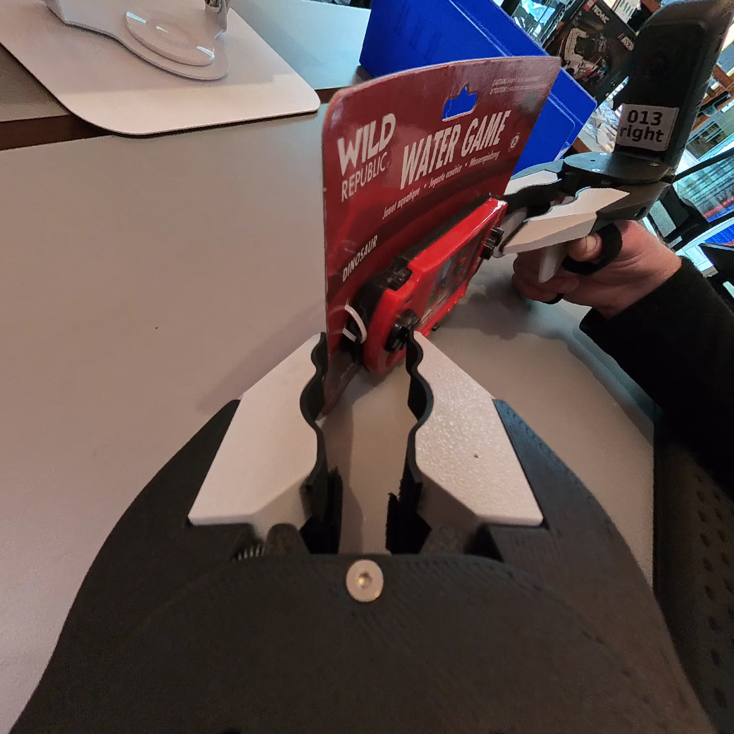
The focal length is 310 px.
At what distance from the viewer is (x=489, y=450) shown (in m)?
0.076

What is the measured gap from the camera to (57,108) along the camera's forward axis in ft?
0.631

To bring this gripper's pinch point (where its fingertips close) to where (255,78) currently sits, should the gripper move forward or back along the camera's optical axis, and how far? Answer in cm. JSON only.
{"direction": "forward", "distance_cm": 13.8}

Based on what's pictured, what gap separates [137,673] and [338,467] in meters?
0.135

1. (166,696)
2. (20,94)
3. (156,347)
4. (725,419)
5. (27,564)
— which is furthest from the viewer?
(725,419)

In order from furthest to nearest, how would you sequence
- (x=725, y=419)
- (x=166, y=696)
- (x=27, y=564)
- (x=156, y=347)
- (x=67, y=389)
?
(x=725, y=419) > (x=156, y=347) > (x=67, y=389) > (x=27, y=564) > (x=166, y=696)

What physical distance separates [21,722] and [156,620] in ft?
0.056

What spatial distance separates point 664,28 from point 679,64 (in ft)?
0.077

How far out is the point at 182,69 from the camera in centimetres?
24.4

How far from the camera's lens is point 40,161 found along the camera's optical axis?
174 mm

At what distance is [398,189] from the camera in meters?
0.124

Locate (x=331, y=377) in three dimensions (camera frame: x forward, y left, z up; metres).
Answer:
(0.157, 0.018, -0.006)

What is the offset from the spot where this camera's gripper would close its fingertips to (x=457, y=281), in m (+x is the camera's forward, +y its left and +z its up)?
(0.045, -0.058, 0.039)

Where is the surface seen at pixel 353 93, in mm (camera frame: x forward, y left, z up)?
(81, 4, 72)

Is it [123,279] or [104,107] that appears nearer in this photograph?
[123,279]

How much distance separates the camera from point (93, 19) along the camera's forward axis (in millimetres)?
226

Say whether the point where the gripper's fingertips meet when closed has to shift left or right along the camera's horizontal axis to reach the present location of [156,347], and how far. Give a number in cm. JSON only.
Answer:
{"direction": "left", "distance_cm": 10.9}

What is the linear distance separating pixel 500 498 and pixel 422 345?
0.215 ft

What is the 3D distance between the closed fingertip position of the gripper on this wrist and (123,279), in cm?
13.6

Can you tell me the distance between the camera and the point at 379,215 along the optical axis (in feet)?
0.400

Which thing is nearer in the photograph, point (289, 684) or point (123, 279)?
point (289, 684)

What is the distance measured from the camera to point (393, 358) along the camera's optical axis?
16.8cm

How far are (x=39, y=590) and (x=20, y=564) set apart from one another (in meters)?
0.012

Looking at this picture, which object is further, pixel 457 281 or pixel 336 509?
pixel 457 281

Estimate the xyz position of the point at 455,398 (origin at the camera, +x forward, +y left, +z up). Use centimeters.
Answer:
(9.3, -2.7, -1.0)

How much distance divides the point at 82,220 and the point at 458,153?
203 mm

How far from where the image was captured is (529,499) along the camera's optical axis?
6.5cm
